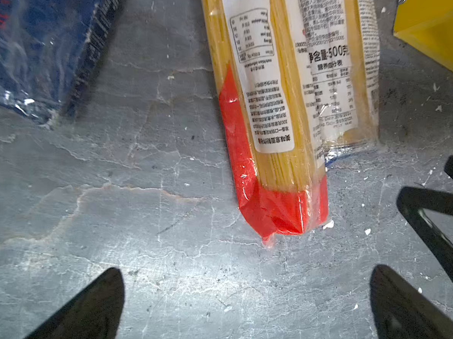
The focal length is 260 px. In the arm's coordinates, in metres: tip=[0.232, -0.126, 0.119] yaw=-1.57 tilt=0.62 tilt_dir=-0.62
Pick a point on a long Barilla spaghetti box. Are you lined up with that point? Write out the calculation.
Long Barilla spaghetti box: pixel (10, 20)
Where the gripper would land if lowered straight down: (189, 213)
Gap right in the image ≈ -0.096 m
Gap up in the image ≈ 0.106 m
Image right, in the arm's axes = (cos(yaw), sin(yaw)) = (cos(-1.57), sin(-1.57)) = (0.001, -1.000)
Image up, in the arm's axes = (-sin(yaw), cos(yaw)) = (1.000, 0.001)
Move = gap right × image right + gap up × image up = -0.096 × (0.001, -1.000) + 0.106 × (1.000, 0.001) = (0.106, 0.096) m
Goal = tip + move = (0.232, -0.126) + (0.106, 0.096) = (0.338, -0.030) m
Distance to move = √(0.106² + 0.096²) = 0.143 m
Lined up (within 0.02 m)? 0.143 ≥ 0.02, so no
